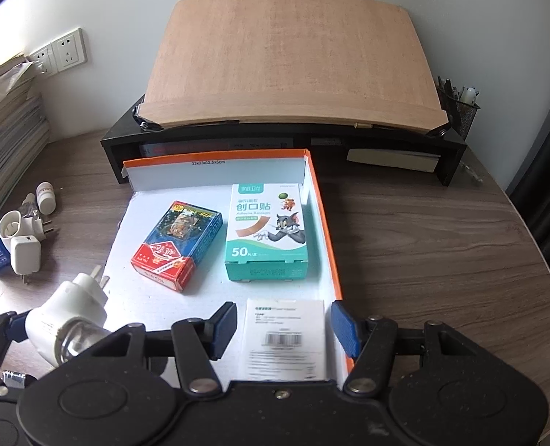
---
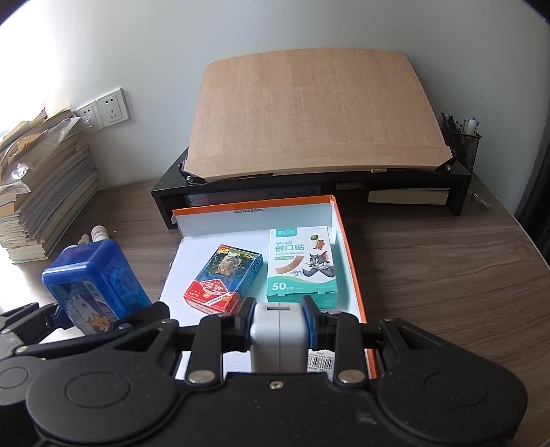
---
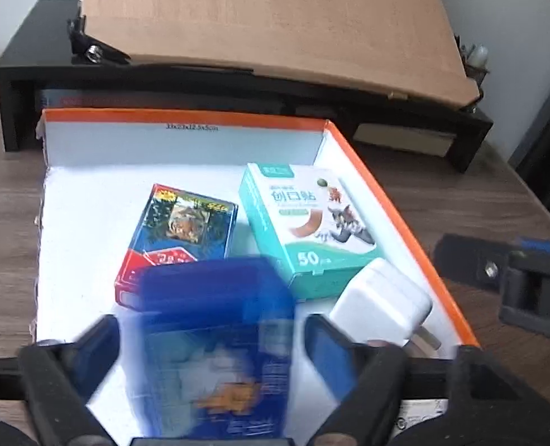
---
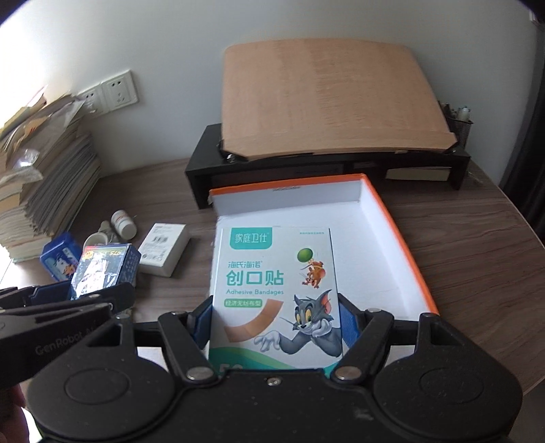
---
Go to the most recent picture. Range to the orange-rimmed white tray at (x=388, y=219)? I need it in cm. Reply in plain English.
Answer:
28.4cm, roughly.
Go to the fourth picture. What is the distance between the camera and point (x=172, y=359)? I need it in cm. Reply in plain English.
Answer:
Point (x=172, y=359) sits about 6.3cm away.
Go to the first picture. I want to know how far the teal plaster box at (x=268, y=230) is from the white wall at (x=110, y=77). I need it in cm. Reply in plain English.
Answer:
Straight line: 46.9cm.
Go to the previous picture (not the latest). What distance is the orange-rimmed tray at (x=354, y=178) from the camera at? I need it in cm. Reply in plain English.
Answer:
The orange-rimmed tray at (x=354, y=178) sits about 30.5cm away.
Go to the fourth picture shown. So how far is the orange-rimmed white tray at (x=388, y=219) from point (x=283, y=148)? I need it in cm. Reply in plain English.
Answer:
About 16.5cm, straight-line.
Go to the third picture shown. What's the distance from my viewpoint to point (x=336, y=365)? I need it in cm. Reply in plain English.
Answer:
Depth: 10.8cm.
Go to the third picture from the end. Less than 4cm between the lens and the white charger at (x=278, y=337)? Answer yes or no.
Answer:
No.
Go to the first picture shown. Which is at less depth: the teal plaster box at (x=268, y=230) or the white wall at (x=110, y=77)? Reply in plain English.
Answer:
The teal plaster box, I think.
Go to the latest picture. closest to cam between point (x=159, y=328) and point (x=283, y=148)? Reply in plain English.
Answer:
It's point (x=159, y=328).
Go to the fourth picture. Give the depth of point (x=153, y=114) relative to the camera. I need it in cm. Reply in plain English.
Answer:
Its depth is about 46.5cm.
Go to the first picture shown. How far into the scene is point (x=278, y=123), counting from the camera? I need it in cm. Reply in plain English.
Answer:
It's 28.1cm away.
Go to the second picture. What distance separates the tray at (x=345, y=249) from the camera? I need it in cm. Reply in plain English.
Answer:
Somewhere near 25.3cm.
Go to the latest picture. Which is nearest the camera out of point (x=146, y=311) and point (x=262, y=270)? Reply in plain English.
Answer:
Point (x=262, y=270) is closer to the camera.
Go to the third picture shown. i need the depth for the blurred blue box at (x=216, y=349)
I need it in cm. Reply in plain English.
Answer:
11.6cm from the camera.
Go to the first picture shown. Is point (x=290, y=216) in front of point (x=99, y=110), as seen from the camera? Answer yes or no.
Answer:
Yes.
